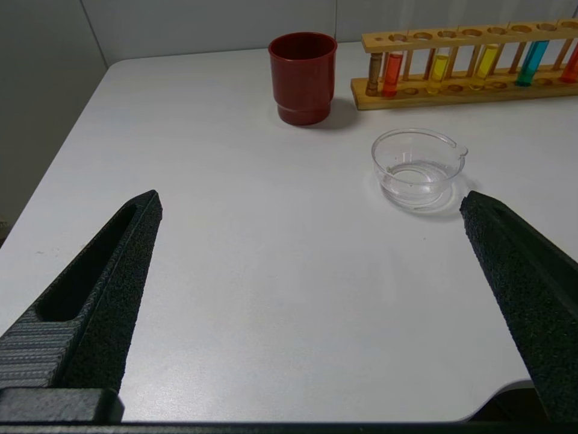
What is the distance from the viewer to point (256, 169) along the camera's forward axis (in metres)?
0.439

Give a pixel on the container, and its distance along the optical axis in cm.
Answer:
[418,166], 42.4 cm

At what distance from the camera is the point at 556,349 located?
0.081 meters

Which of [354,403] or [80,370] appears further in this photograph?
[354,403]

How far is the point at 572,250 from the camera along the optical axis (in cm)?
34.0

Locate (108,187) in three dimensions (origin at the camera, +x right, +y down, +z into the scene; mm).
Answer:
(-205, -34, 433)

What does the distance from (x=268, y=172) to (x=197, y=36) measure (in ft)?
1.193

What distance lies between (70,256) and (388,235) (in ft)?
0.988

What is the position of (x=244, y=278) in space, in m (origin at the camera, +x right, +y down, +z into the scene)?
(-0.039, 0.053, 0.337)

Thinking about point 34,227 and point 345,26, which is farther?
point 345,26

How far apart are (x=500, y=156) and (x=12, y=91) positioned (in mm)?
830

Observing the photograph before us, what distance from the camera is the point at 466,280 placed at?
0.325m

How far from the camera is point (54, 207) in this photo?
415mm

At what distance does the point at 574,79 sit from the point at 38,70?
85.0 centimetres

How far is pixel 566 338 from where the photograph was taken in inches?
3.07

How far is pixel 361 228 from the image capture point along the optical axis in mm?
372

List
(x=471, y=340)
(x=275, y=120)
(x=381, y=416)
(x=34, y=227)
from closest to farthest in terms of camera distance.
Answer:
(x=381, y=416), (x=471, y=340), (x=34, y=227), (x=275, y=120)

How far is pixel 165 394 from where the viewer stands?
0.273 meters
